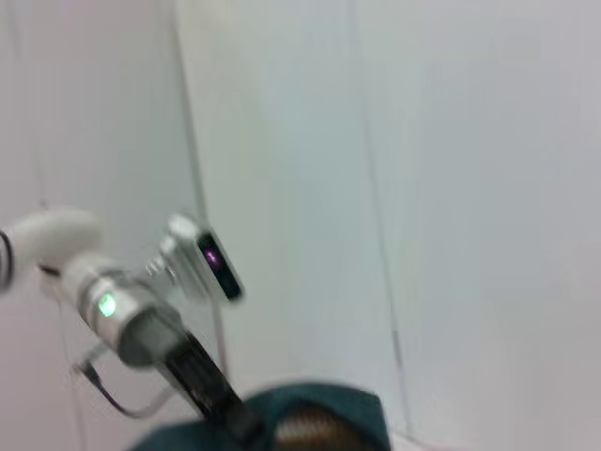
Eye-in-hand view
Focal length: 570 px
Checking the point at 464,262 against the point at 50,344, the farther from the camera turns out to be the point at 50,344.
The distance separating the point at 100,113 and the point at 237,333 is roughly sixty-two centimetres.
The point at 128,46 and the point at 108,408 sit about eighty-eight centimetres from each other.
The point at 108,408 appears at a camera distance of one hundred forty centimetres.
